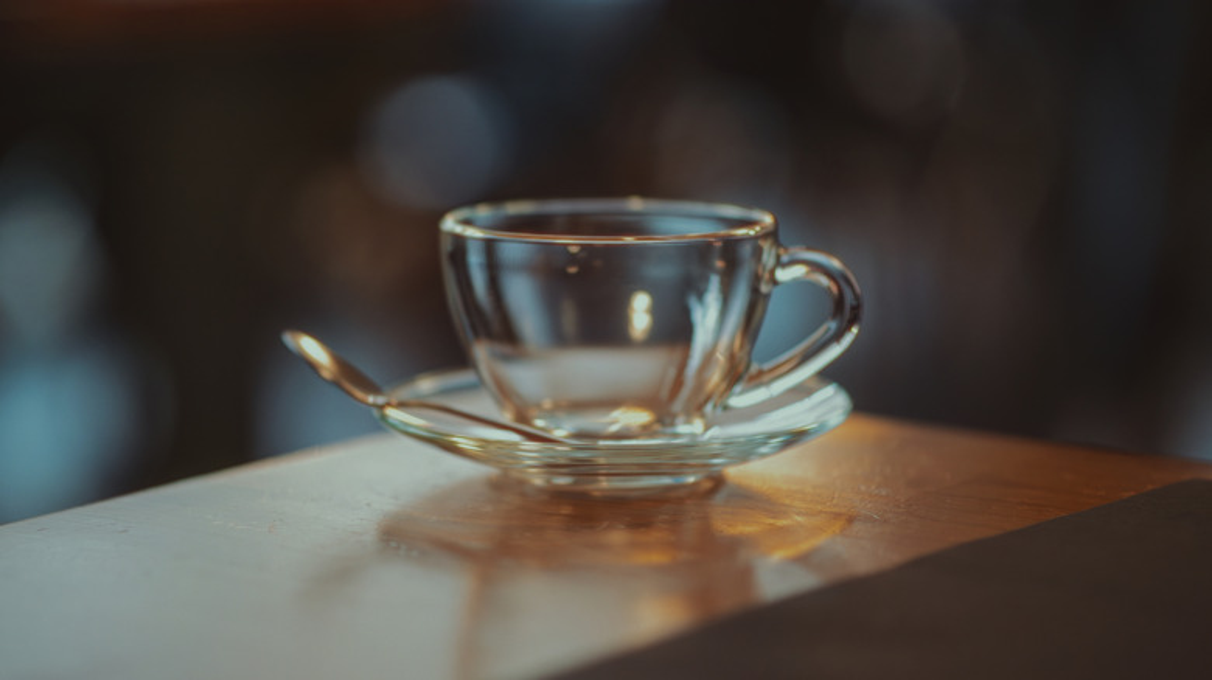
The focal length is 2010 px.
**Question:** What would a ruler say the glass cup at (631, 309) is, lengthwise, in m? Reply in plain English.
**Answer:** The maximum extent of the glass cup at (631, 309) is roughly 0.106m.

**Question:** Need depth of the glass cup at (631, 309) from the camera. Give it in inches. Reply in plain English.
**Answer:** The range from the camera to the glass cup at (631, 309) is 20.0in.

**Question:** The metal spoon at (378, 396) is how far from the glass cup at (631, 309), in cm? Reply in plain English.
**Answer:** The Euclidean distance from the glass cup at (631, 309) to the metal spoon at (378, 396) measures 7.1cm.

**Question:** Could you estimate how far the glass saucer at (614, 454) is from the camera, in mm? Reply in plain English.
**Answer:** The depth of the glass saucer at (614, 454) is 471mm.

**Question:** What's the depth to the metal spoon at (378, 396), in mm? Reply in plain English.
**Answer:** The distance between the lens and the metal spoon at (378, 396) is 523mm.

